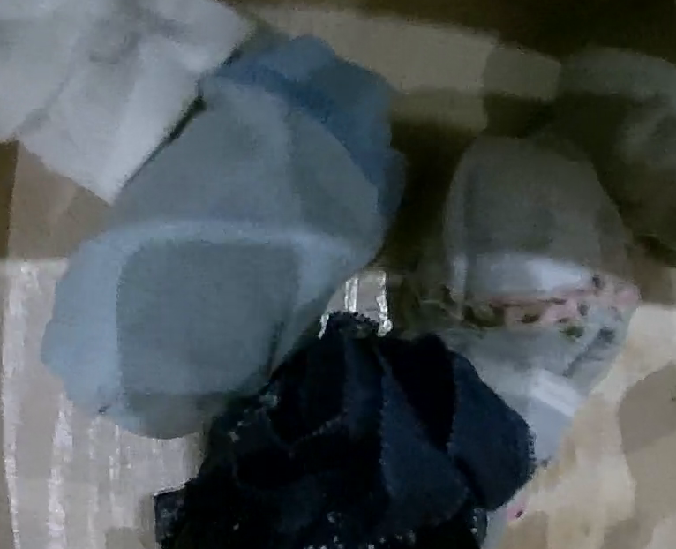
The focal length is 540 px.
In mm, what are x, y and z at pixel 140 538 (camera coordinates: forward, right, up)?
(137, -58, -75)

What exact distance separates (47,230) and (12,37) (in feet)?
0.20

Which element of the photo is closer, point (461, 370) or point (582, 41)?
point (461, 370)

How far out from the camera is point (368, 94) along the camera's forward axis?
11.2 centimetres

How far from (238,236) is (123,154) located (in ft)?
0.12

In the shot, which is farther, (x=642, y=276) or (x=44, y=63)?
(x=642, y=276)

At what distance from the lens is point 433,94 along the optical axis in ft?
0.53

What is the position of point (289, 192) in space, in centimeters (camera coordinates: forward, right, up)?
(10.7, -1.0, 1.6)

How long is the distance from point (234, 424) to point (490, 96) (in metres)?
0.13

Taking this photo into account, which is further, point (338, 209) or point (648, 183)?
point (648, 183)

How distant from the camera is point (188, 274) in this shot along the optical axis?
0.10 meters

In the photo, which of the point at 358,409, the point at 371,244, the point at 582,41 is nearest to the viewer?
the point at 358,409

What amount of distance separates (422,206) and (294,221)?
0.06m

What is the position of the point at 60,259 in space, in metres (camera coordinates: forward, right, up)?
(0.141, -0.079, 0.007)

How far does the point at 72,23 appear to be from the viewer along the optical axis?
102 millimetres

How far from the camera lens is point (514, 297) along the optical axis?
122 millimetres

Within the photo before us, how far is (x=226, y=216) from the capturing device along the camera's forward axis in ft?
0.34

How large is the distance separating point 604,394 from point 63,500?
175 mm

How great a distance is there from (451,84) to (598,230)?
0.218 ft

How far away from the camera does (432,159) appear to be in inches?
6.30

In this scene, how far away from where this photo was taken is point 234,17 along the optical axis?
13.1 centimetres

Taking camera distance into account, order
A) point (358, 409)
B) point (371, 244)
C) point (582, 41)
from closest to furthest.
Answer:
point (358, 409) < point (371, 244) < point (582, 41)

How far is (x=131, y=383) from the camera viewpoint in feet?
0.34
